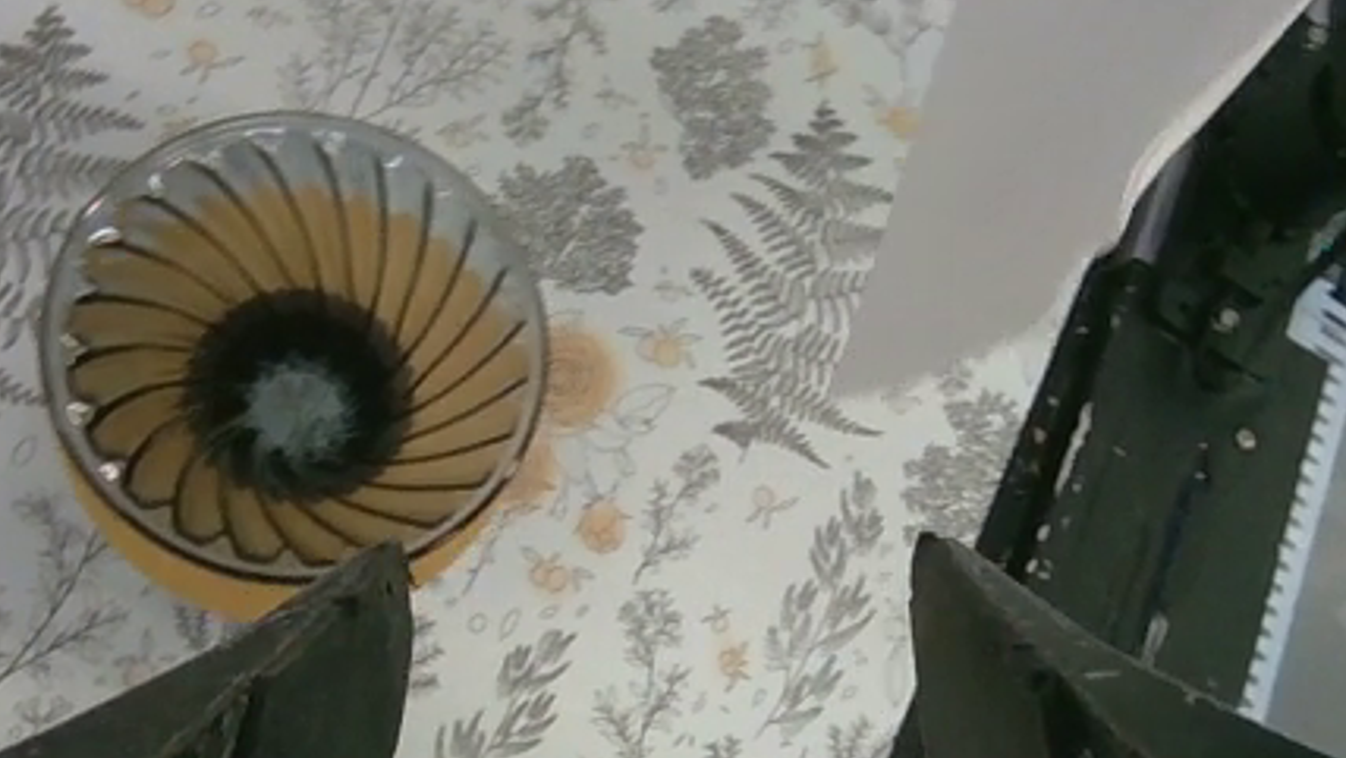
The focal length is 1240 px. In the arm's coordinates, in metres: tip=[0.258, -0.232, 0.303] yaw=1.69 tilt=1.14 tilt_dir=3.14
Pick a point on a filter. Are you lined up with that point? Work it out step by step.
Filter: at (294, 344)
Where the gripper would land, going straight down: (437, 679)
Error right in the image ~ -0.052 m
Error up in the image ~ 0.086 m
Image right, in the arm's axes = (cos(yaw), sin(yaw)) = (cos(1.69), sin(1.69)) = (-0.119, 0.993)
Image up, in the arm's axes = (-sin(yaw), cos(yaw)) = (-0.993, -0.119)
Move = error right * image right + error up * image up = -0.052 * (-0.119, 0.993) + 0.086 * (-0.993, -0.119) = (-0.079, -0.062) m
New position = tip + move = (0.258, -0.232) + (-0.079, -0.062) = (0.179, -0.294) m
Length of the move = sqrt((-0.079)**2 + (-0.062)**2) = 0.100 m
Lined up (within 0.02 m)? 0.100 >= 0.02, so no
